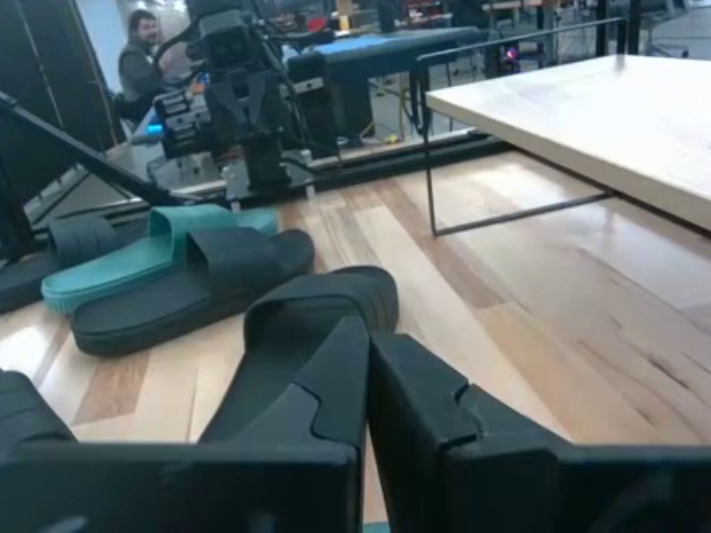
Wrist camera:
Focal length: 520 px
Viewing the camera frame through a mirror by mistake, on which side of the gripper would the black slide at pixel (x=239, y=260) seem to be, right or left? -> right
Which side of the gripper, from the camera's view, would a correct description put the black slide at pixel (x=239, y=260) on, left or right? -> left
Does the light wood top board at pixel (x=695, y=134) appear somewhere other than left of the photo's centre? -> yes
